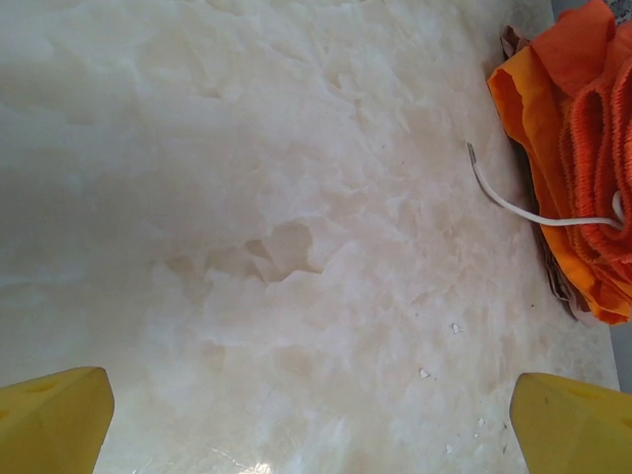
Checking the surface at (447,455) against the surface at (584,399), the farther from the camera turns out to be the surface at (447,455).
The surface at (202,265) appears at a camera distance of 15.9 centimetres.
The Euclidean distance from the surface at (6,126) to the surface at (202,265) measures 7.7 centimetres.
The surface at (255,168) sits 18.4 centimetres from the camera.
Straight-line distance, the surface at (60,120) to the surface at (255,168): 7.8 centimetres.
Between the surface at (6,126) and the surface at (471,209), the one more in the foreground is the surface at (6,126).
Relative to the camera, the surface at (60,120) sits at a depth of 13.1 centimetres.
